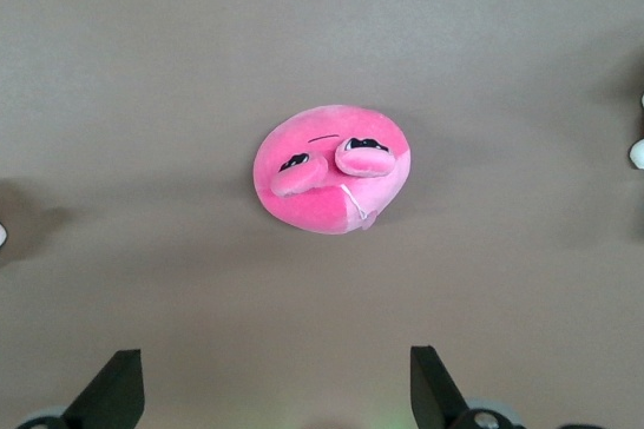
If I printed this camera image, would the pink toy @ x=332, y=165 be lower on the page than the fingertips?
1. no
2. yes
1. no
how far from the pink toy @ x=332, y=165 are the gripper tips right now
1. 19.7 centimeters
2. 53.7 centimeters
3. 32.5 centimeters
3. 32.5 centimeters
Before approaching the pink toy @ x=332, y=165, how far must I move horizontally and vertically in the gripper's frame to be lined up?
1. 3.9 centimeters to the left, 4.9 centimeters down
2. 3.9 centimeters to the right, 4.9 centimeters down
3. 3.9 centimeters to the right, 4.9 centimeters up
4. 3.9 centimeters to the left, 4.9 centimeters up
3. 3.9 centimeters to the right, 4.9 centimeters up
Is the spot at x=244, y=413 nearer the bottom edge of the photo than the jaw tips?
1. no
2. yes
2. yes
